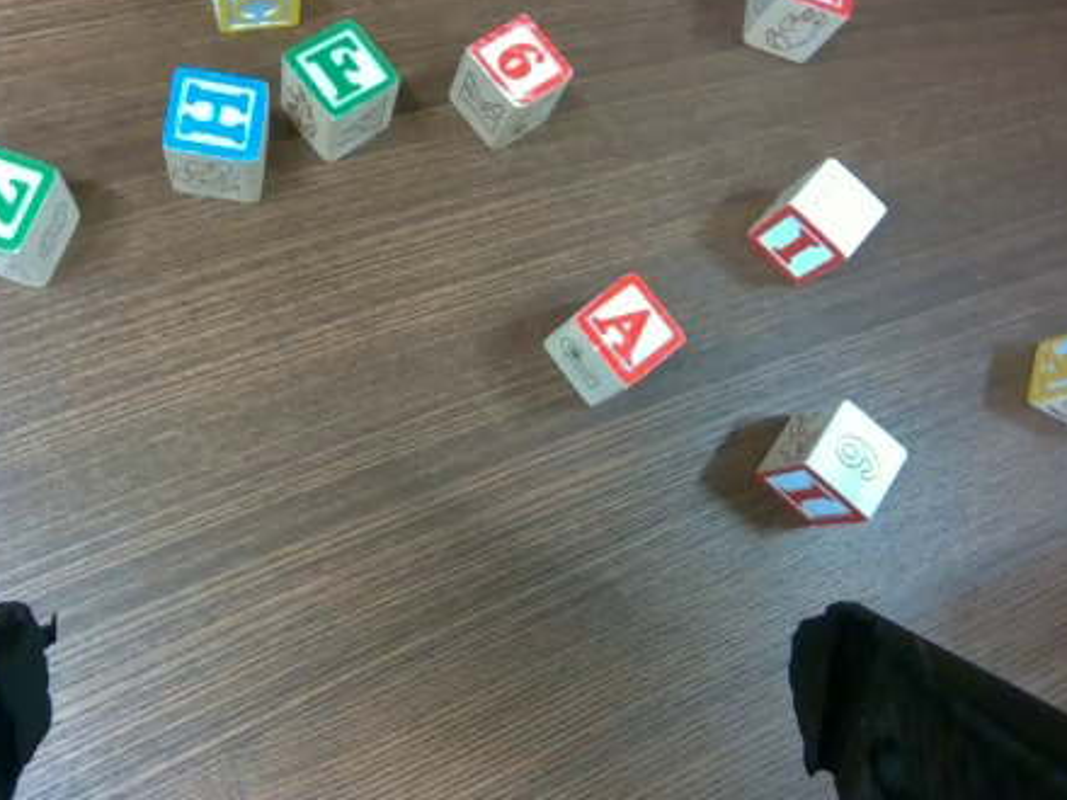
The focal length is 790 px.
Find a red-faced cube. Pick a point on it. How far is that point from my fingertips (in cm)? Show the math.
Where the fingertips would meet: at (429, 643), depth: about 9.5 cm
Red-faced cube: at (512, 73), depth: about 27.2 cm
Ahead = object depth - fingertip depth = 27.2 - 9.5 = 17.7 cm
Right of the fingertips: about 2.7 cm
Down from the fingertips: about -13.4 cm
Straight-line distance = sqrt(ahead^2 + right^2 + down^2) = sqrt(17.7^2 + 2.7^2 + (-13.4)^2) = 22.4 cm
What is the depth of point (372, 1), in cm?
30.4
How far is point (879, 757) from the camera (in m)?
0.084
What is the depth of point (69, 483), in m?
0.238
